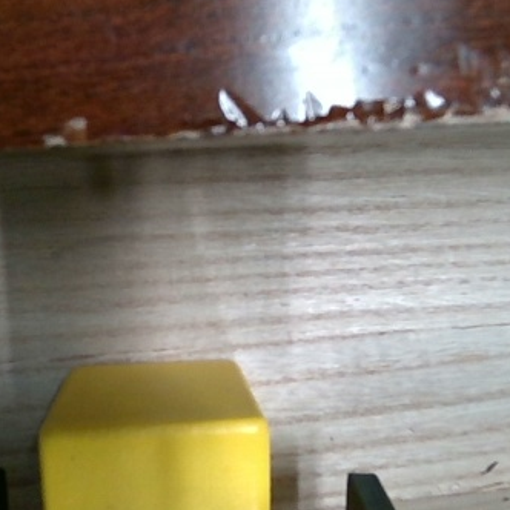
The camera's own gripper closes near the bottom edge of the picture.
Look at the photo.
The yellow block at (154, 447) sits 5.0 in from the camera.
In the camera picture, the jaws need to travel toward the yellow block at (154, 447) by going up.
